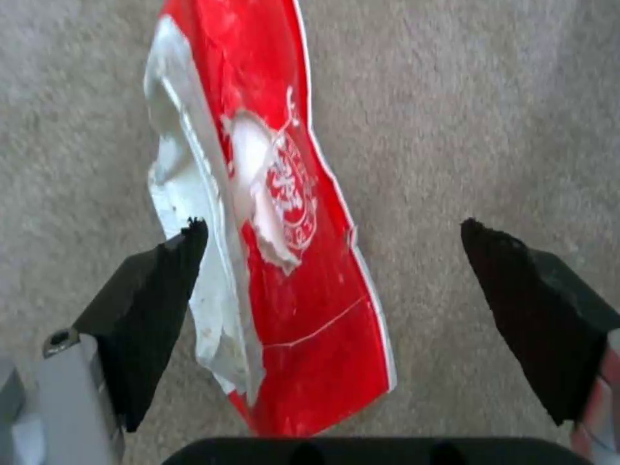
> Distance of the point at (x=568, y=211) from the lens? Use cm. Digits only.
20.8
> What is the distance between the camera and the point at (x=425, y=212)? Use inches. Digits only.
7.3
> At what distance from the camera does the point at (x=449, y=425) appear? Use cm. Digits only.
17.2
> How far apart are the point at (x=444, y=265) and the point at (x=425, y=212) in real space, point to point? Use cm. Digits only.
2.5
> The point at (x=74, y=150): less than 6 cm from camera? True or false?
False.
